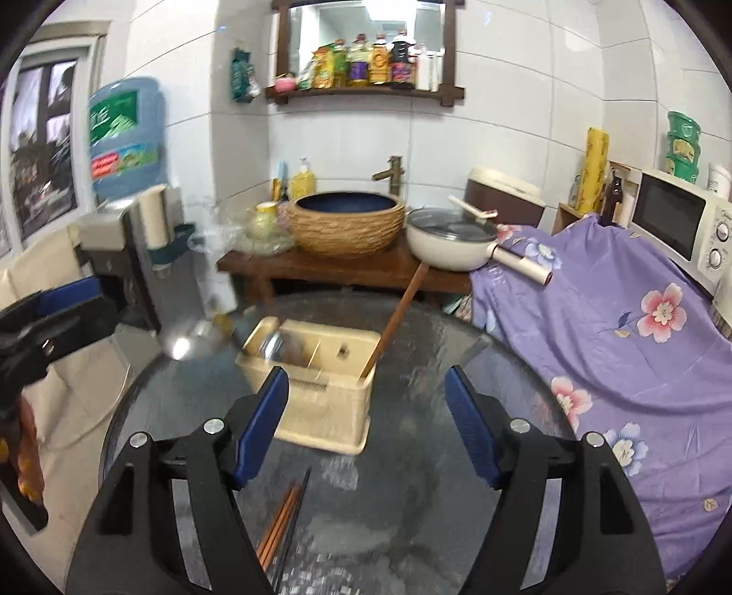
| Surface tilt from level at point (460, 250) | 84 deg |
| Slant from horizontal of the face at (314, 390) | 87 deg |
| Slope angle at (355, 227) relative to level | 87 deg |
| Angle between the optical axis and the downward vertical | 58 deg |
